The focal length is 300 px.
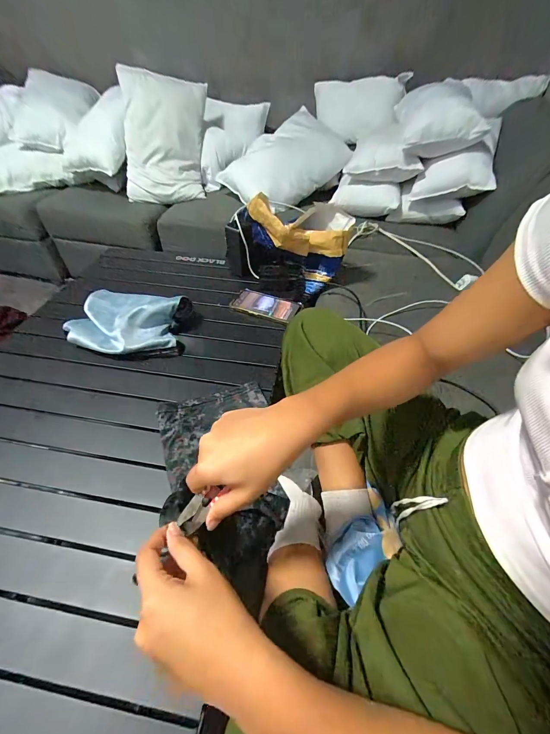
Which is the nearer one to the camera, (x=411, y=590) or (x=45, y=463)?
(x=411, y=590)

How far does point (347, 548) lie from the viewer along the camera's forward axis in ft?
1.274

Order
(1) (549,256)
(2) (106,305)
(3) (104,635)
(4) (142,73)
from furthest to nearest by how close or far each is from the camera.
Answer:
(4) (142,73)
(2) (106,305)
(3) (104,635)
(1) (549,256)

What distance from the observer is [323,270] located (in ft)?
2.744

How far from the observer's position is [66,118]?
120.7 cm

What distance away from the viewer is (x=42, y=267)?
1.481 meters

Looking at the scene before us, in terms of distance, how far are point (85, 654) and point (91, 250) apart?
143.8 centimetres

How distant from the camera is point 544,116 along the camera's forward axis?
1089mm

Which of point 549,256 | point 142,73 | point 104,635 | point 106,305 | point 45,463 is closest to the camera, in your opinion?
point 549,256

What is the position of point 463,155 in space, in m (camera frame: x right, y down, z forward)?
(0.608, -0.682, 0.958)

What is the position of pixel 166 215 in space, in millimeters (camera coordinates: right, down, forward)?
(-418, -584, 1140)

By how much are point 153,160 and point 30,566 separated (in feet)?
4.578

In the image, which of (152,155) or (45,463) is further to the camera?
(152,155)

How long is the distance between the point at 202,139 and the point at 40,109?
0.650 metres

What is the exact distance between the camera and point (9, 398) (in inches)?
20.95

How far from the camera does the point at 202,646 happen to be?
191 millimetres

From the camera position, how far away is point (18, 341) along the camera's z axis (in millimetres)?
629

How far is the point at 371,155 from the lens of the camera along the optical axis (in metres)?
1.019

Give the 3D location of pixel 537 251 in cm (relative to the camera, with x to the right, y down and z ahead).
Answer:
(18.8, -8.3, 21.2)

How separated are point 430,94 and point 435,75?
1.778 feet

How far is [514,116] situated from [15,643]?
1.869 metres

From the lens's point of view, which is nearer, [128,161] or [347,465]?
[347,465]

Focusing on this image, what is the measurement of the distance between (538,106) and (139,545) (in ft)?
5.876
